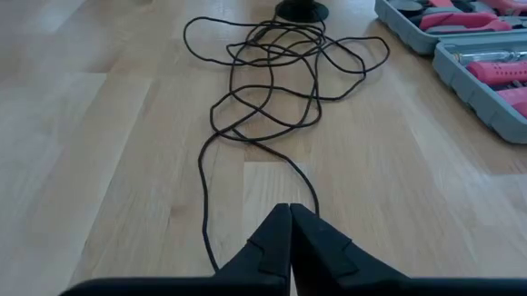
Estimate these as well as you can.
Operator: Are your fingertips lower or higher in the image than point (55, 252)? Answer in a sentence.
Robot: The fingertips are higher in the image.
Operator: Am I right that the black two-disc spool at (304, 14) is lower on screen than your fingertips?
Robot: No.
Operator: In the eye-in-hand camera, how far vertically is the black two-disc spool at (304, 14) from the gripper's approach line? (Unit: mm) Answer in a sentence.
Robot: In the wrist camera image, the vertical offset of the black two-disc spool at (304, 14) from the gripper's pointing line is 101 millimeters up.
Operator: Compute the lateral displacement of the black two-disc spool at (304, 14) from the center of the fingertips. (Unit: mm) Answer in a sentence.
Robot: To be in line with the black two-disc spool at (304, 14), the fingertips should slide 42 millimeters right.
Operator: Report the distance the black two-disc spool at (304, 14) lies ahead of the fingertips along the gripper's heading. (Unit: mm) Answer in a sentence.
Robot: Counting only the direction the gripper points, the black two-disc spool at (304, 14) is ahead of the jaw tips by 300 millimeters.
